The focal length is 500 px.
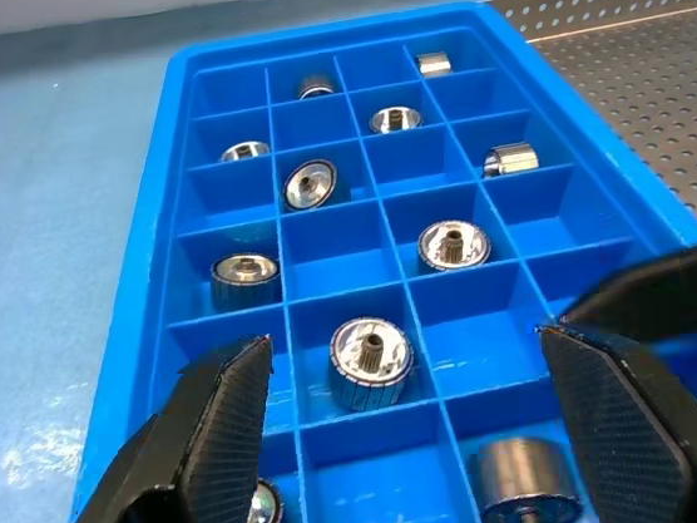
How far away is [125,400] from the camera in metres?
0.164

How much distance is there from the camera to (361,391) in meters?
0.201

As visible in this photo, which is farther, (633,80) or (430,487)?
(633,80)

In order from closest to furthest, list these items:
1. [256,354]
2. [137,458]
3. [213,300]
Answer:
[137,458]
[256,354]
[213,300]

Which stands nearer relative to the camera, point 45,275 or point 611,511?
point 611,511

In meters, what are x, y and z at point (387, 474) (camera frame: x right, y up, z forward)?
(0.016, -0.086, 0.195)

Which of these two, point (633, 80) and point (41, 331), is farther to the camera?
point (633, 80)

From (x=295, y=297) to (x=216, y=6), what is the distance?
50.4cm

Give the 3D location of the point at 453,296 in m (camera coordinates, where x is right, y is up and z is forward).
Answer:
(0.050, -0.017, 0.234)

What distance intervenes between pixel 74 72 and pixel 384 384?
20.48 inches

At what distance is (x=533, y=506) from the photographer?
162 mm

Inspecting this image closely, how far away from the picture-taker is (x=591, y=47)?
0.427m

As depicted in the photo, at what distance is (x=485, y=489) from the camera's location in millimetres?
168

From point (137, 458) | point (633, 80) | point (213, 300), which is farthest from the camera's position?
point (633, 80)

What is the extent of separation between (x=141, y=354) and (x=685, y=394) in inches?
6.56

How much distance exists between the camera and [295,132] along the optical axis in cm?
33.9

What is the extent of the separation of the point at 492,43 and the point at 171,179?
238 mm

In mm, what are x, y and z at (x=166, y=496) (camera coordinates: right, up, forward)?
(-23, -29, 61)

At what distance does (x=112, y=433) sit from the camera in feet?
0.513

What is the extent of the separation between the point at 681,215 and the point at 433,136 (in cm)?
14.8

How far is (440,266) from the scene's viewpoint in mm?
241

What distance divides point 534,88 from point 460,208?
94mm

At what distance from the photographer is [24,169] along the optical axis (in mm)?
413
